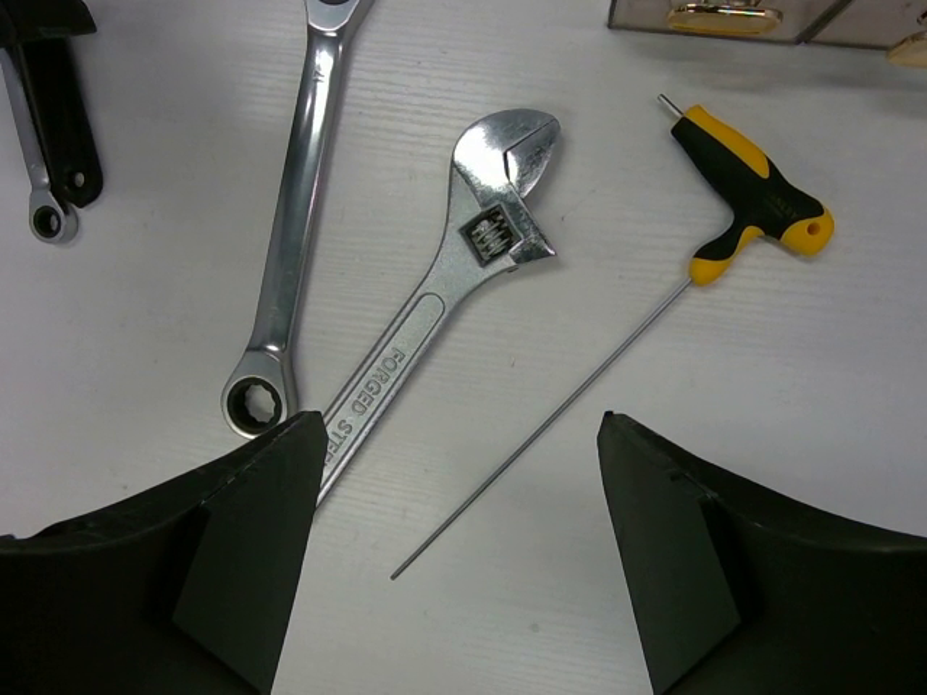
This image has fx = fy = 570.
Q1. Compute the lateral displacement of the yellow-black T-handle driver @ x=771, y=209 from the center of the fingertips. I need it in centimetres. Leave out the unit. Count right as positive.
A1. 12.4

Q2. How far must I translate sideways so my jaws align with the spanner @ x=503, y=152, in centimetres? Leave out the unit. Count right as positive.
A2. 1.8

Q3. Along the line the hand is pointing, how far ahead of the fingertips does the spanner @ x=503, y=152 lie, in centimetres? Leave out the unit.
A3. 13.6

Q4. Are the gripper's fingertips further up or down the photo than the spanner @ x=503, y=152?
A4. down

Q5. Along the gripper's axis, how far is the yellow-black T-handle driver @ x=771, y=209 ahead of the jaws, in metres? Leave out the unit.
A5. 0.108

